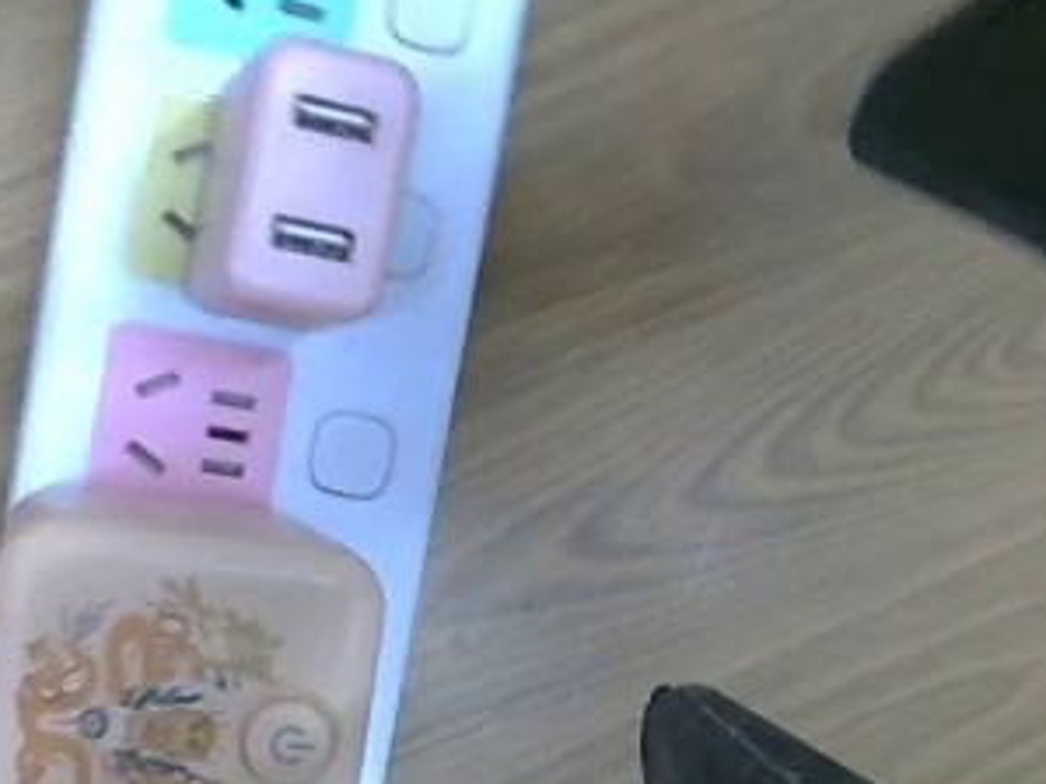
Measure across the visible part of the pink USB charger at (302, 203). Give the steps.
True span: about 4.1 cm
Edge pixels: (280, 325), (331, 46)
Apparent span = sqrt((331 - 280)^2 + (325 - 46)^2) = 284 px
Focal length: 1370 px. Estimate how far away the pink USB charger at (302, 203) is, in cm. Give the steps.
Distance = focal length * true span / apparent span = 1370 * 4.1 / 284 = 19.8 cm
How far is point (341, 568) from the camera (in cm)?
19.8
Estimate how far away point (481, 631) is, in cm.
29.9
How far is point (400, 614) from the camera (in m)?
0.26
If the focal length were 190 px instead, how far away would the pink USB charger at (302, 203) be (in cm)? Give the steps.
Distance = focal length * true span / apparent span = 190 * 4.1 / 284 = 2.7 cm
